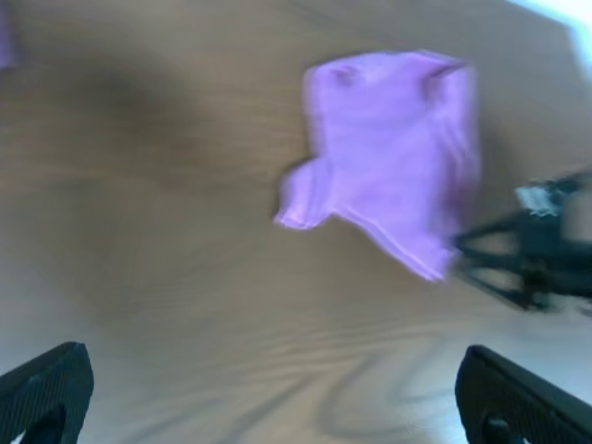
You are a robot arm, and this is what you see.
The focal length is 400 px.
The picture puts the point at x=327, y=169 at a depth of 430 mm.
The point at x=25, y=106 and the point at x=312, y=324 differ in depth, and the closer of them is the point at x=25, y=106.
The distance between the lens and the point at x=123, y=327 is 290 mm.
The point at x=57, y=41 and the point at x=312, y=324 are 326 mm apart.
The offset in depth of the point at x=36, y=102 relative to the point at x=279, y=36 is -146 mm.
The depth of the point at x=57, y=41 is 304 mm.
